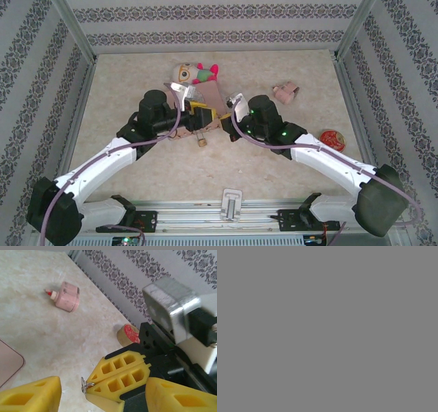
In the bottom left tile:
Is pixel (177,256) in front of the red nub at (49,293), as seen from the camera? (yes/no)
No
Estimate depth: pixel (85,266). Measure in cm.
Around 79.5 cm
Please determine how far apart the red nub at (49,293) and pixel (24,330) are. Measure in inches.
Around 5.8 in
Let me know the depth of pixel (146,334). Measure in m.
Around 0.177 m
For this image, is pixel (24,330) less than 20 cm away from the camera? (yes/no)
No
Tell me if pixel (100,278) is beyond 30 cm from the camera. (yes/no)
Yes
